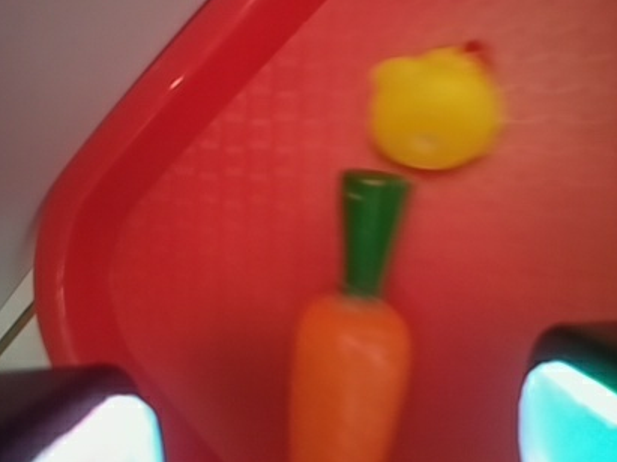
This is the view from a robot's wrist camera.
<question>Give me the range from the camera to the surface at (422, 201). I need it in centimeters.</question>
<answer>Depth: 13.5 cm.</answer>
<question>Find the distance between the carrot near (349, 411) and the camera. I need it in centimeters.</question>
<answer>I'd say 12.7 cm.</answer>
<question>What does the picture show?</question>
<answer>A toy-like carrot with a green top and a small yellow object with a red tip lie on a red tray, with gripper tips at the lower corners.</answer>
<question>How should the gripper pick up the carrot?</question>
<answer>Gently, across its orange body.</answer>
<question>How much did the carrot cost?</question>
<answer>I can't tell the carrot's price from a photo.</answer>
